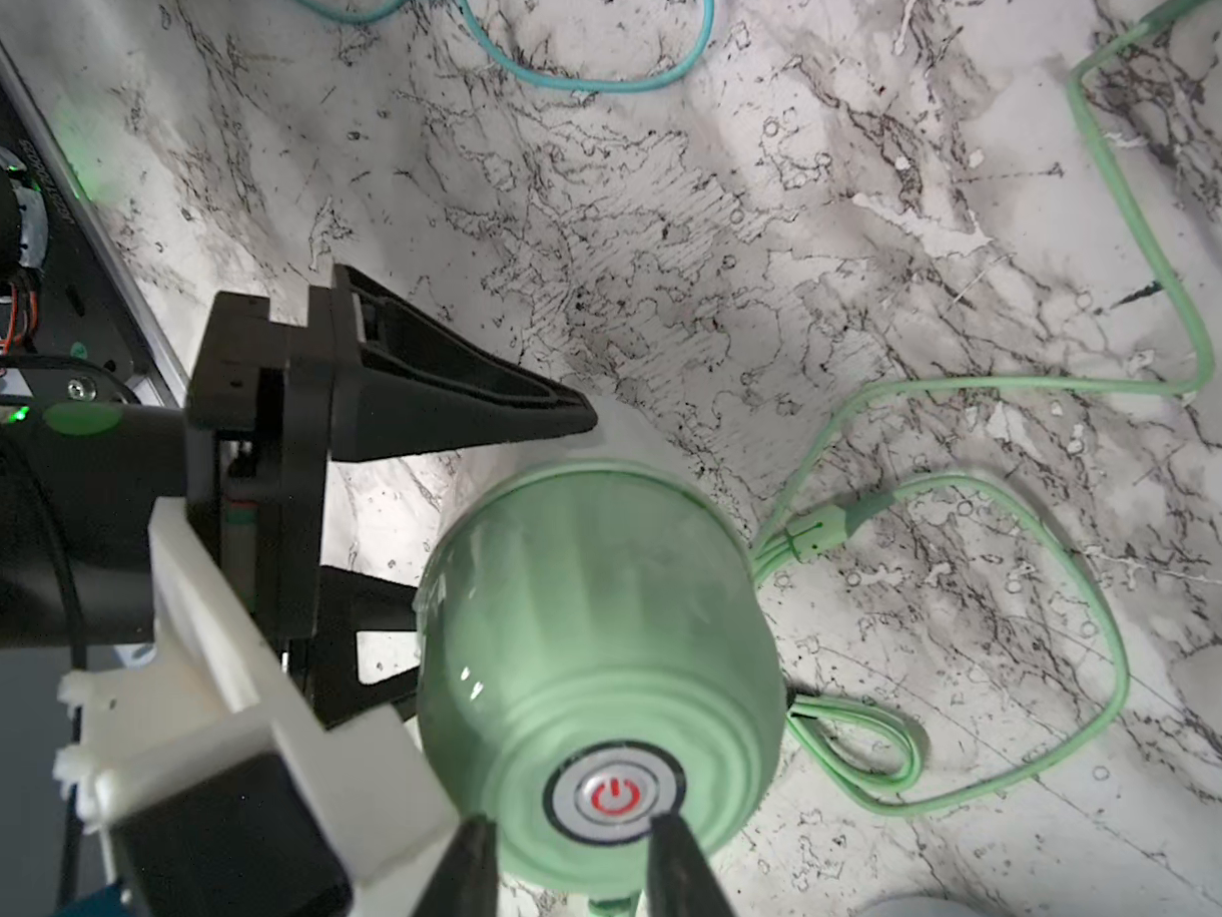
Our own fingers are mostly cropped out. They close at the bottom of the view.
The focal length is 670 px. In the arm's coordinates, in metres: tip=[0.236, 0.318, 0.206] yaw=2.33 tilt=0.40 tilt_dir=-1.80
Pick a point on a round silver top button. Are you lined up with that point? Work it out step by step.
Round silver top button: pixel (614, 795)
Where the gripper would land: (617, 742)
Gap right in the image ≈ -0.001 m
Gap up in the image ≈ -0.014 m
Image right, in the arm's axes = (cos(yaw), sin(yaw)) = (cos(2.33), sin(2.33)) = (-0.688, 0.725)
Image up, in the arm's axes = (-sin(yaw), cos(yaw)) = (-0.725, -0.688)
Move = gap right * image right + gap up * image up = -0.001 * (-0.688, 0.725) + (-0.014) * (-0.725, -0.688) = (0.011, 0.009) m
Goal = tip + move = (0.236, 0.318) + (0.011, 0.009) = (0.247, 0.327) m
Length of the move = sqrt(0.011^2 + 0.009^2) = 0.014 m
Lined up (within 0.02 m)? 0.014 < 0.02, so yes
